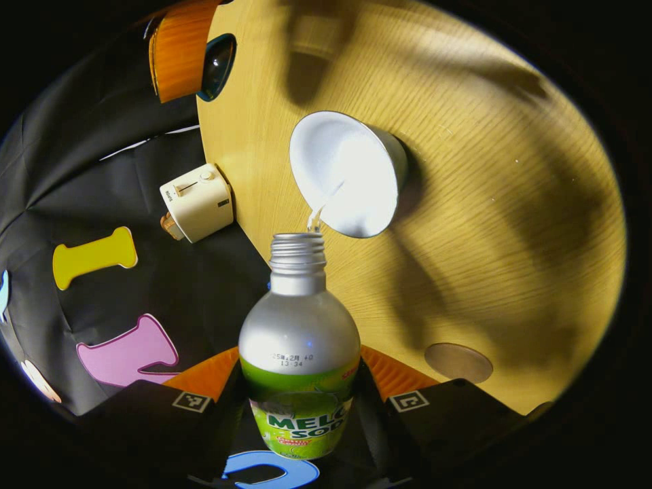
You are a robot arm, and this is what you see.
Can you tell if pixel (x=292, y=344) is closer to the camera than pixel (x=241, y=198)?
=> Yes.
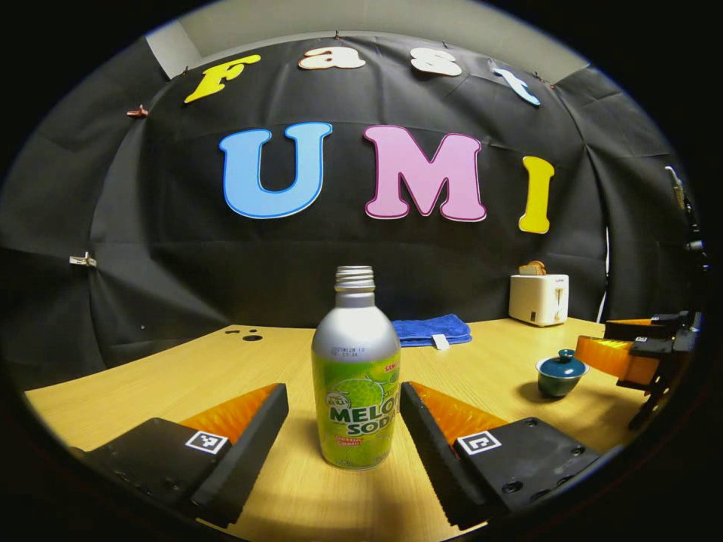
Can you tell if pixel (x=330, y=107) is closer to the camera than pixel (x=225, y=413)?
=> No.
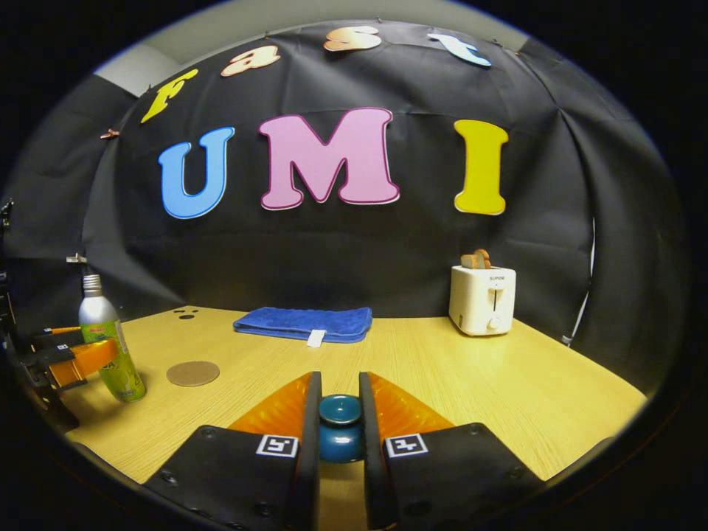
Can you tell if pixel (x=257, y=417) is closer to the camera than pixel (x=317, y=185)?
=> Yes.
